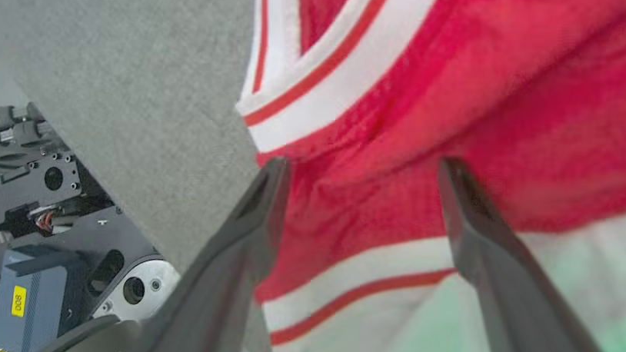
1. the depth at point (83, 43), in cm?
15.5 centimetres.
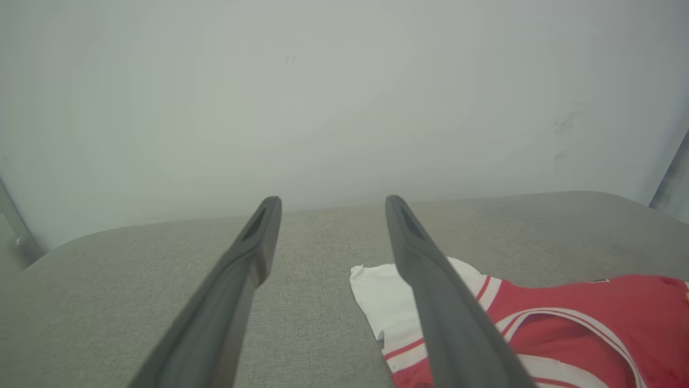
2. the depth at the garment @ (592, 323), in cm?
20.1 centimetres.
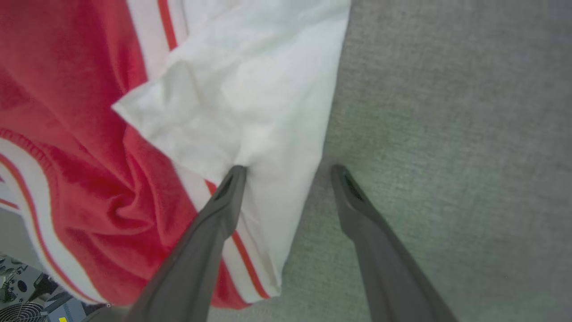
3. the depth at point (499, 11), in cm?
7.0 centimetres.
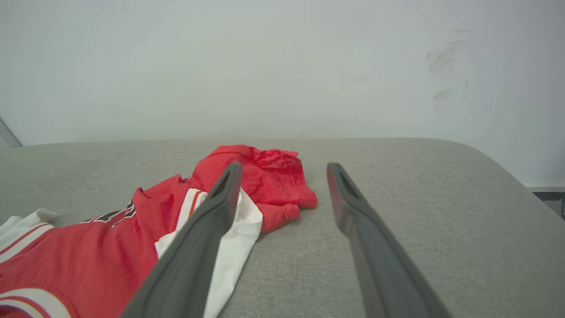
4. the depth at the pale wall @ (282, 66), in cm?
52.6 centimetres.
